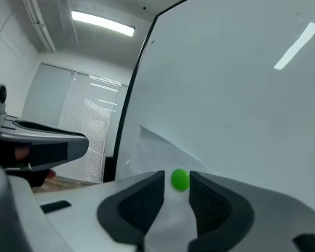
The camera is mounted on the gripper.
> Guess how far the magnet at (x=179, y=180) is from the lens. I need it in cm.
14.5 cm
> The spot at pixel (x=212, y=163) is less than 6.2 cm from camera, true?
no
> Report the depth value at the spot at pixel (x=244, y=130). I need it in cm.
10.5 cm
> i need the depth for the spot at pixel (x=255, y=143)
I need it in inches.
3.7 in
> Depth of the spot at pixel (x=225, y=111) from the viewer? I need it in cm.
12.6 cm
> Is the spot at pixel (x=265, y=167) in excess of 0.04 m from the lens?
yes
